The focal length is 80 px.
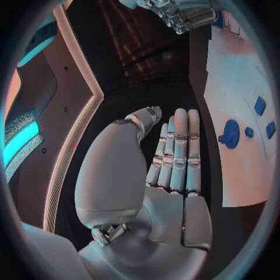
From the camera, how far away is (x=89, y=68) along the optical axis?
1394mm

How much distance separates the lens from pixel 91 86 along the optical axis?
1.639 metres
